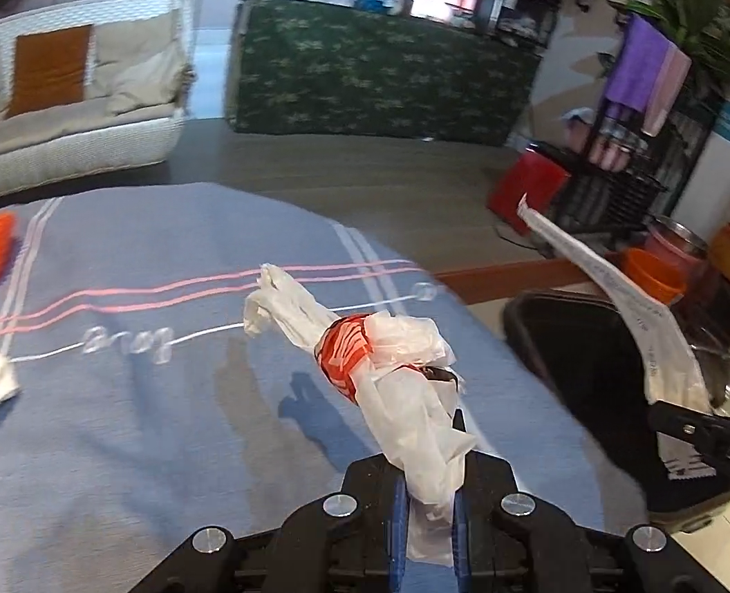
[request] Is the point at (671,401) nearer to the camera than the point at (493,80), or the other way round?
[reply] the point at (671,401)
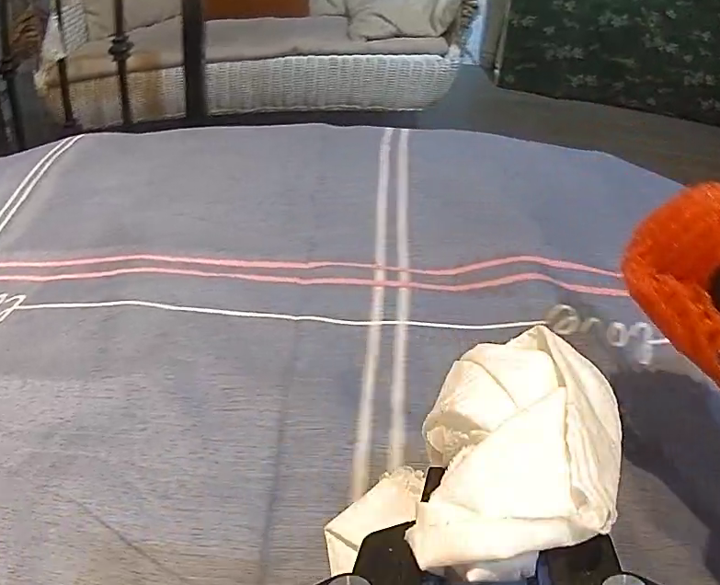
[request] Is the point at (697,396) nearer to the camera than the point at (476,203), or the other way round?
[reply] the point at (697,396)
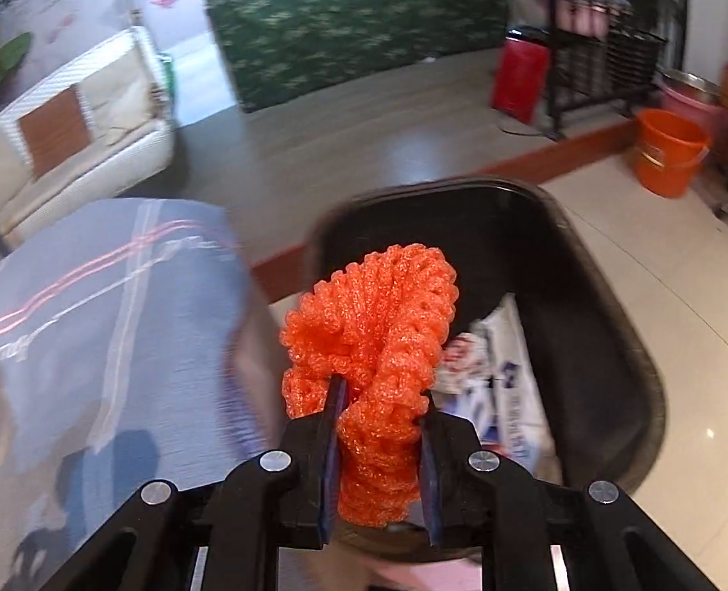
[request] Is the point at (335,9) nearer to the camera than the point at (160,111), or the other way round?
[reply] the point at (160,111)
